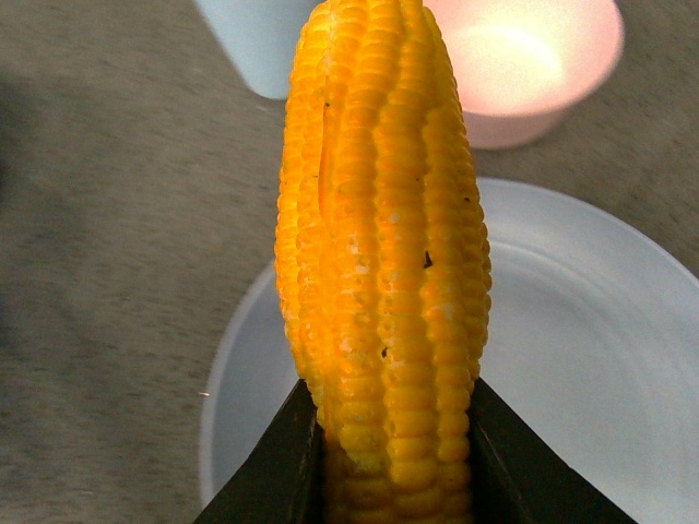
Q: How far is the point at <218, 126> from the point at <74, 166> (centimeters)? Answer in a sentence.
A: As the crow flies, the point at <218, 126> to the point at <74, 166> is 9.8 centimeters.
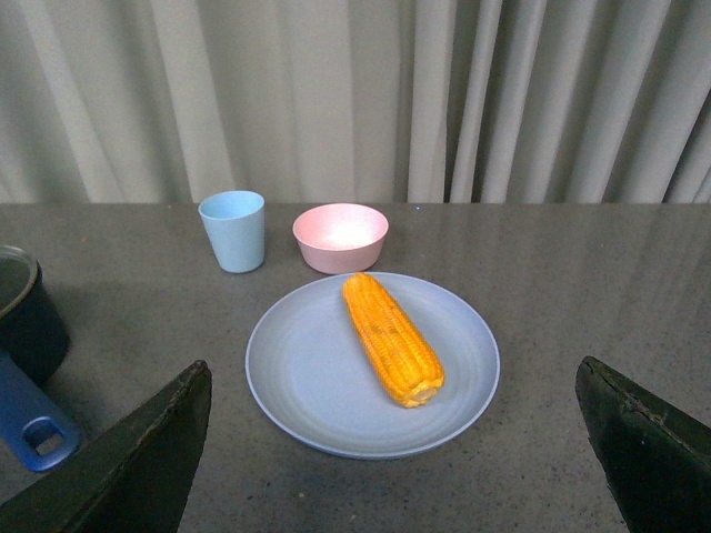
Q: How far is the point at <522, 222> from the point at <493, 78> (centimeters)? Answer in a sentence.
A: As the crow flies, the point at <522, 222> to the point at <493, 78> is 21.1 centimeters.
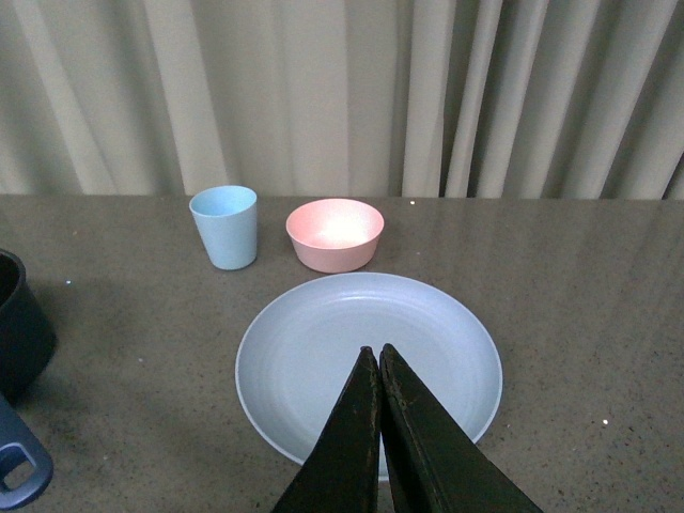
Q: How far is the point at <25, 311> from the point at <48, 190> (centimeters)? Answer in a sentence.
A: As the crow flies, the point at <25, 311> to the point at <48, 190> is 45.4 centimeters.
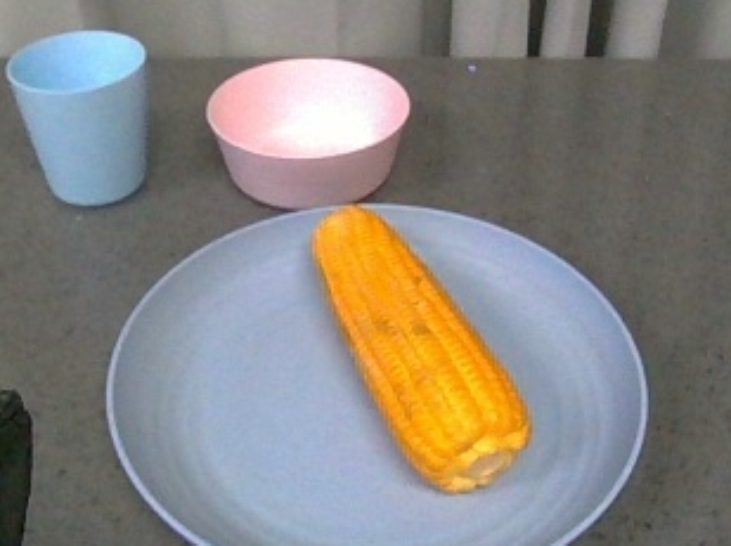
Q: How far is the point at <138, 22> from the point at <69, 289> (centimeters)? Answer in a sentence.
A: As the crow flies, the point at <138, 22> to the point at <69, 289> is 31.0 centimeters.
